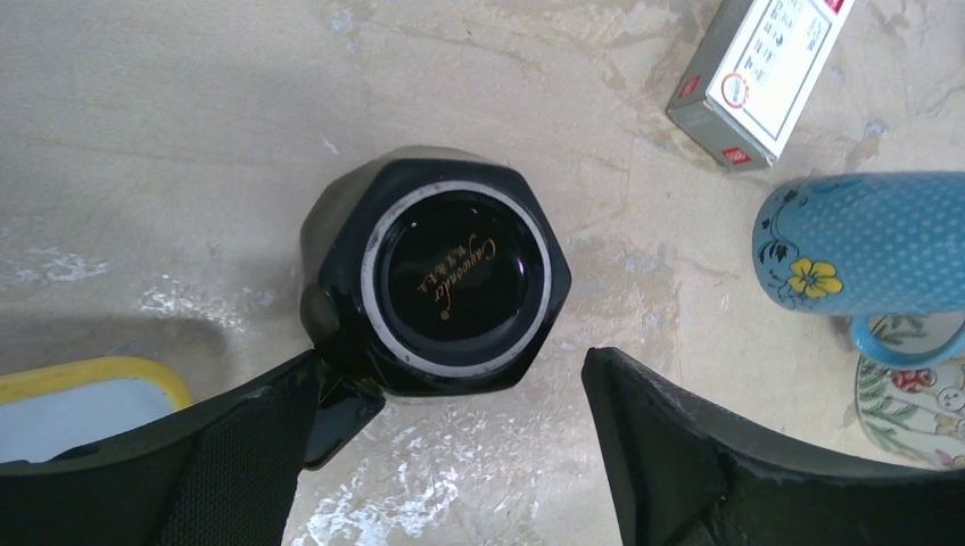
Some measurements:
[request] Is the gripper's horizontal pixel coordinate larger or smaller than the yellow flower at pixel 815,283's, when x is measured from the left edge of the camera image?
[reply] Smaller.
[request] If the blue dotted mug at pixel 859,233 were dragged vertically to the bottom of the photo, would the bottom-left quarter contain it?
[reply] No.
